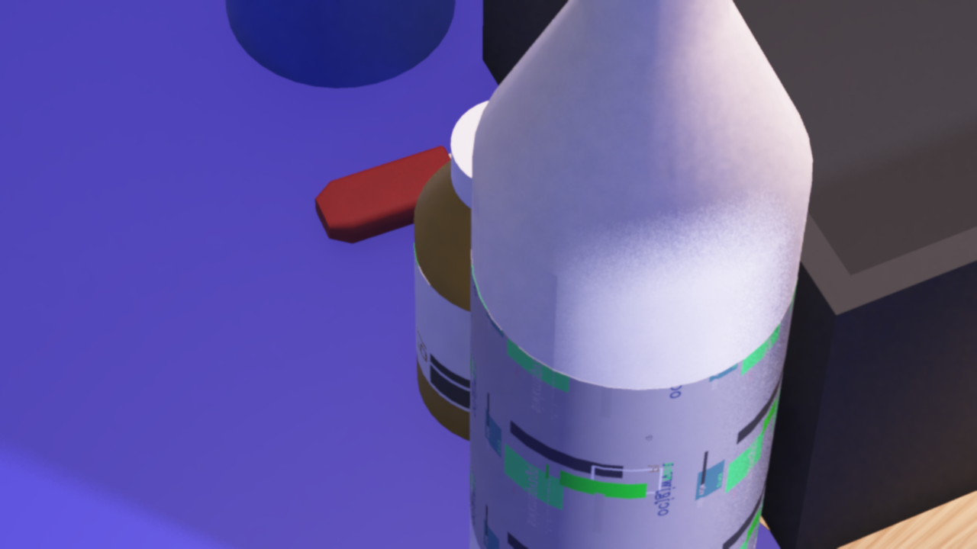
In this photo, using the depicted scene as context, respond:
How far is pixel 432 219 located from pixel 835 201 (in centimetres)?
15.6

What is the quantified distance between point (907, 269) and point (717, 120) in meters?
0.121

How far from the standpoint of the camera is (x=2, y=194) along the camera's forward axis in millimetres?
903

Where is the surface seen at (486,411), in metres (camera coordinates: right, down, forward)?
(0.000, 0.033, 0.729)

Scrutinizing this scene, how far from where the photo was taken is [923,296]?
0.745m

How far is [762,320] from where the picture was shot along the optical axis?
2.240ft

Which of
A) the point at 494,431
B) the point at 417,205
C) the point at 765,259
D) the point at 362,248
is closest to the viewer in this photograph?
the point at 765,259

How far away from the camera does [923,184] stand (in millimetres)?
904

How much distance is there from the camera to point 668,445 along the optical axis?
27.71 inches

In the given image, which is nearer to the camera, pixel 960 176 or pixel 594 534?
pixel 594 534

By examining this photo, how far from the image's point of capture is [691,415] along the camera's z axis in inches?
27.40

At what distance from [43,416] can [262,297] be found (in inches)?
2.88

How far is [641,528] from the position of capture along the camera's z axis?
28.84 inches

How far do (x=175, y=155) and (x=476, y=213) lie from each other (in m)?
0.252

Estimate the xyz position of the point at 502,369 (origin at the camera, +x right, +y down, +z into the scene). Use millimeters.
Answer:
(3, 22, 704)

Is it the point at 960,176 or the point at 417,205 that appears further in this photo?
the point at 960,176

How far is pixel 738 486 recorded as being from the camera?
738 millimetres

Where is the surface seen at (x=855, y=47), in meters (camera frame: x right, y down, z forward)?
(0.113, -0.070, 0.936)

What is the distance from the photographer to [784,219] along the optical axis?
66.2 cm

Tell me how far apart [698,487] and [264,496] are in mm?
163

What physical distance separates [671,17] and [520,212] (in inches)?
2.57

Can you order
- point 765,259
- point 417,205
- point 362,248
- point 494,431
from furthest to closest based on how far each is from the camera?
point 362,248 > point 417,205 > point 494,431 > point 765,259

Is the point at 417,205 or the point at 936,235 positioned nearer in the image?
the point at 417,205
